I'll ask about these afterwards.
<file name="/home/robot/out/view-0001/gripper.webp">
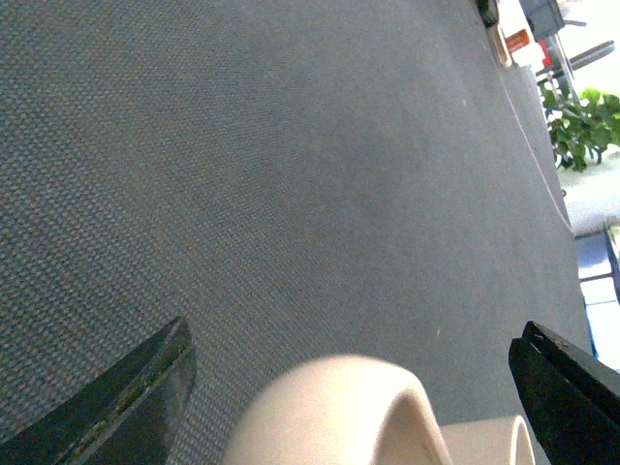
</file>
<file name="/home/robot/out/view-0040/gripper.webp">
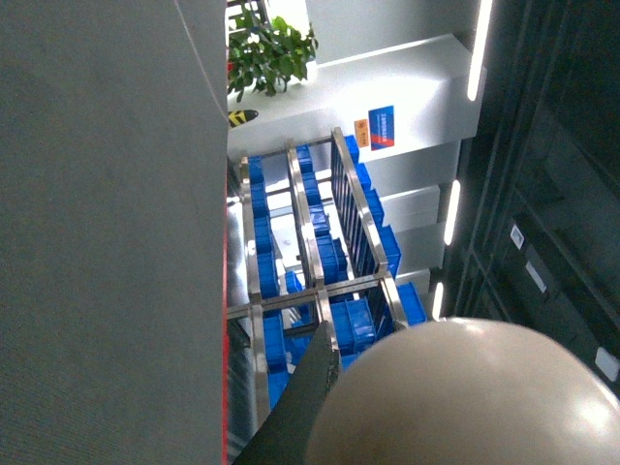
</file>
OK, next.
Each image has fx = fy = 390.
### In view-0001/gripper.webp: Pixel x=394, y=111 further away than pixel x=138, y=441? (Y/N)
Y

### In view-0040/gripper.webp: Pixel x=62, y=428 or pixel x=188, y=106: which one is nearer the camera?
Pixel x=62, y=428 sits closer.

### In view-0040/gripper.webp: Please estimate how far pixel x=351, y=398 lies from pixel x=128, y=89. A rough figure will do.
The distance is about 58 centimeters.

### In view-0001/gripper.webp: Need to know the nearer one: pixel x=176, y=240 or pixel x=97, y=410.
The closer one is pixel x=97, y=410.

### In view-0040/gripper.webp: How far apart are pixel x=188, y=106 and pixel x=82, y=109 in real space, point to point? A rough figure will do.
Best guess: 43 centimeters.

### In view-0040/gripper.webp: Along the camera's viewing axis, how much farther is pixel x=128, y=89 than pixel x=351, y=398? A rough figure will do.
About 45 centimeters.

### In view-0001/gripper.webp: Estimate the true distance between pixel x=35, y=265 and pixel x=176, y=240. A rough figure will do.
~4 centimeters

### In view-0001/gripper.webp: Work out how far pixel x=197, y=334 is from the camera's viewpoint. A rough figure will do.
About 13 centimeters.

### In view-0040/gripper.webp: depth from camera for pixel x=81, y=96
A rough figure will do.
Roughly 41 centimeters from the viewpoint.

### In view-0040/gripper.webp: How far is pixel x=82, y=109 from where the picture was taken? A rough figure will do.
41 centimeters, roughly.

